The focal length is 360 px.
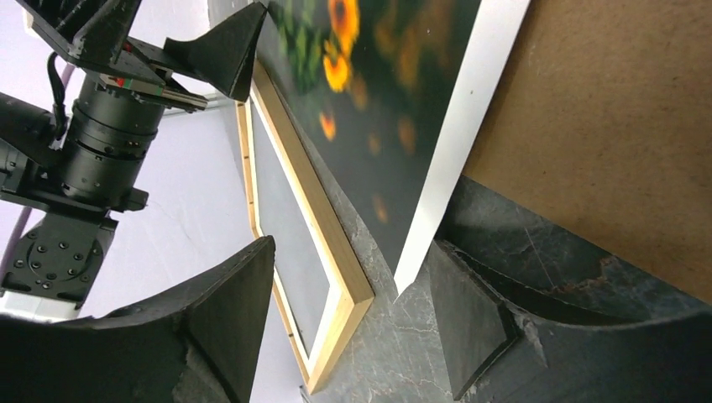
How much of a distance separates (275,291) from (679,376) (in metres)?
0.691

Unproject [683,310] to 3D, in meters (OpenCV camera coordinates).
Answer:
(0.068, 0.022, 0.074)

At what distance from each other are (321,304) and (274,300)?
496 mm

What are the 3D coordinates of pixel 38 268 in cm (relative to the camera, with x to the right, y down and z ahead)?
(-24.7, 5.1, 28.1)

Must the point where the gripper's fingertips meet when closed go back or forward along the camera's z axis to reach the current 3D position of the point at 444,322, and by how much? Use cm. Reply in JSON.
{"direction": "back", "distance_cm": 2.9}

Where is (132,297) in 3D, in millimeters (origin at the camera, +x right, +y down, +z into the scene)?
(-472, 202, 767)

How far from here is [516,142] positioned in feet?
0.333

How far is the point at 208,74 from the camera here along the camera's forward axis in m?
0.310

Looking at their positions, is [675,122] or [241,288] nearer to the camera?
[675,122]

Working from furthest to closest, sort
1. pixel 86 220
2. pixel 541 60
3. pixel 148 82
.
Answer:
1. pixel 86 220
2. pixel 148 82
3. pixel 541 60

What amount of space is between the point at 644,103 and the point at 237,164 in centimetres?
87.4

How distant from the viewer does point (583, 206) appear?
0.088 meters

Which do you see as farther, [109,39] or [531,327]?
[109,39]

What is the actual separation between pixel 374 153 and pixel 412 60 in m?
0.058

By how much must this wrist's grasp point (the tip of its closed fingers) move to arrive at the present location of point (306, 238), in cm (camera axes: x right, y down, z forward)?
(-4.5, 1.8, 21.2)

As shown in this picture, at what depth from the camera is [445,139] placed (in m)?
0.126

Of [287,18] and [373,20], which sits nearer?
[373,20]

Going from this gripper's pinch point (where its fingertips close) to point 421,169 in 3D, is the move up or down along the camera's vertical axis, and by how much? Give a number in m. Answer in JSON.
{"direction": "up", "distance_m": 0.030}

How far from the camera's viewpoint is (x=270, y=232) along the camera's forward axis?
1.920 ft

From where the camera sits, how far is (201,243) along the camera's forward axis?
0.832 m

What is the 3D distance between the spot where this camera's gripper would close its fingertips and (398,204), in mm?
35

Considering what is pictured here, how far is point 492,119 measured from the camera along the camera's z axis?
0.352 ft

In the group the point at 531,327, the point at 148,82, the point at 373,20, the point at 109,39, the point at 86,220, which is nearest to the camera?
the point at 531,327

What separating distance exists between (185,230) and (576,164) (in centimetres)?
86.6

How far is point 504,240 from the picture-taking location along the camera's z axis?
0.381 ft

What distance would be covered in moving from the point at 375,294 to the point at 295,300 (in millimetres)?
330

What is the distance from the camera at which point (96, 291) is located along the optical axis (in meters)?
0.752
